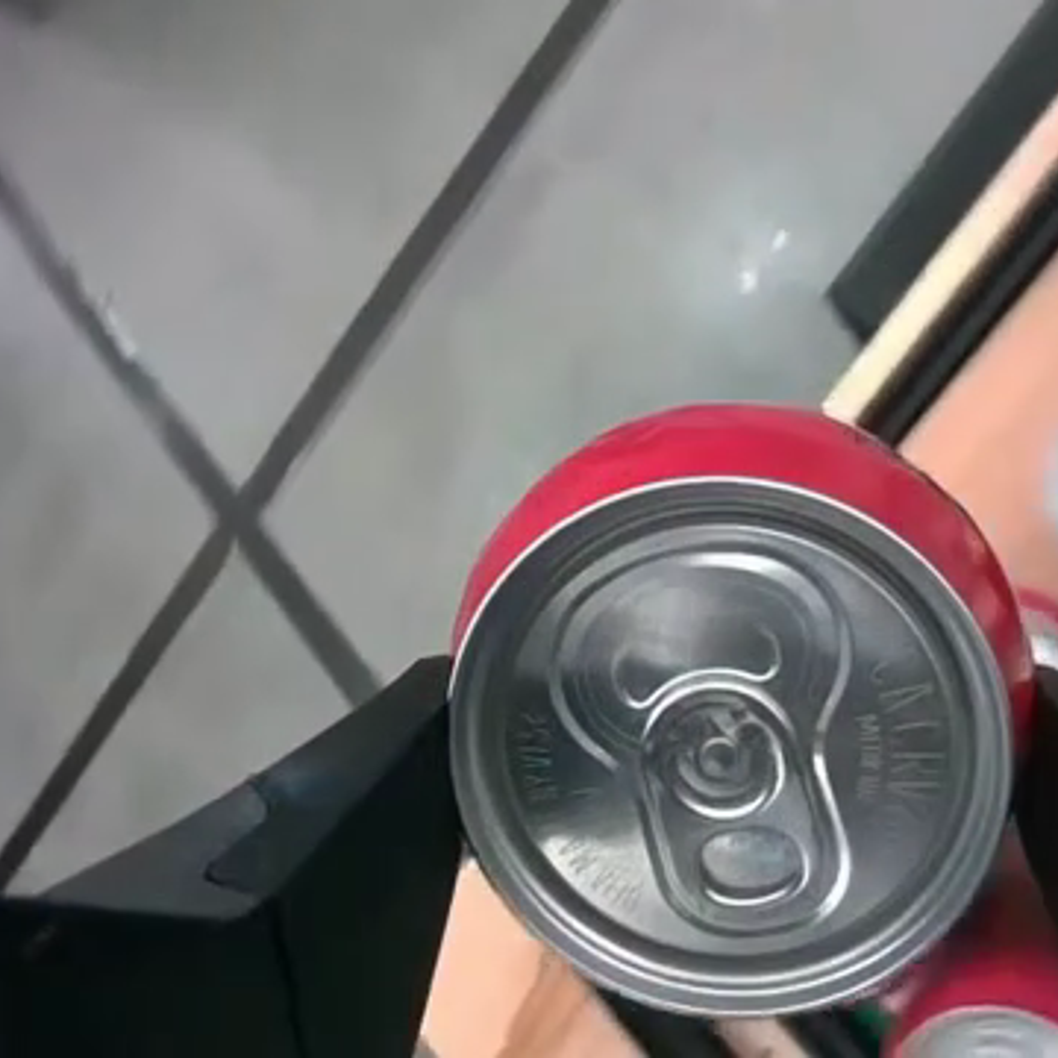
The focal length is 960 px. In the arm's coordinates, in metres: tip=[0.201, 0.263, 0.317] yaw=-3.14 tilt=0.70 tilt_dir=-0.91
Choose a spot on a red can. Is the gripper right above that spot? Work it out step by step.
Red can: pixel (1000, 1003)
Going straight down, the gripper lands at: (740, 704)
Gap right in the image: about 0.003 m
Gap up in the image: about -0.070 m
Image right, in the arm's axes = (cos(yaw), sin(yaw)) = (cos(-3.14), sin(-3.14)) = (-1.000, -0.002)
Image up, in the arm's axes = (-sin(yaw), cos(yaw)) = (0.002, -1.000)
Move = gap right * image right + gap up * image up = 0.003 * (-1.000, -0.002) + (-0.070) * (0.002, -1.000) = (-0.003, 0.070) m
Target = tip + move = (0.201, 0.263) + (-0.003, 0.070) = (0.198, 0.333) m
Distance to move = sqrt((-0.003)^2 + 0.070^2) = 0.070 m
Lined up (within 0.02 m)? 0.070 >= 0.02, so no
